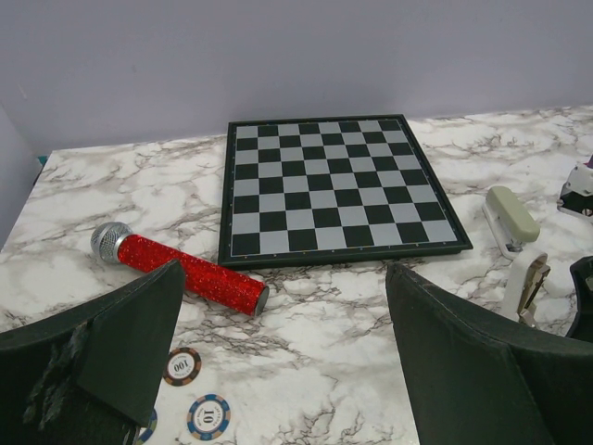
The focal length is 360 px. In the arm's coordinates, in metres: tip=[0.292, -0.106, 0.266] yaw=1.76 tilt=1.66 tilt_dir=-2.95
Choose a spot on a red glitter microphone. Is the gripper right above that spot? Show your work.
Red glitter microphone: pixel (114, 243)
Going straight down, the gripper lands at: (289, 441)
Error right in the image: about -0.212 m
Error up in the image: about 0.197 m
Image right, in the arm's axes = (cos(yaw), sin(yaw)) = (cos(1.76), sin(1.76)) = (-0.188, 0.982)
Image up, in the arm's axes = (-sin(yaw), cos(yaw)) = (-0.982, -0.188)
Move = error right * image right + error up * image up = -0.212 * (-0.188, 0.982) + 0.197 * (-0.982, -0.188) = (-0.154, -0.245) m
Target = tip + move = (0.292, -0.106) + (-0.154, -0.245) = (0.138, -0.351) m
Distance to move = sqrt((-0.154)^2 + (-0.245)^2) = 0.289 m
Lined up (within 0.02 m)? 0.289 >= 0.02, so no
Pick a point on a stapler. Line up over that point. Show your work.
Stapler: pixel (513, 227)
Going straight down, the gripper lands at: (289, 441)
Error right in the image: about 0.272 m
Error up in the image: about 0.220 m
Image right, in the arm's axes = (cos(yaw), sin(yaw)) = (cos(1.76), sin(1.76)) = (-0.188, 0.982)
Image up, in the arm's axes = (-sin(yaw), cos(yaw)) = (-0.982, -0.188)
Move = error right * image right + error up * image up = 0.272 * (-0.188, 0.982) + 0.220 * (-0.982, -0.188) = (-0.267, 0.226) m
Target = tip + move = (0.292, -0.106) + (-0.267, 0.226) = (0.025, 0.120) m
Distance to move = sqrt((-0.267)^2 + 0.226^2) = 0.350 m
Lined up already (within 0.02 m)? 0.350 >= 0.02, so no
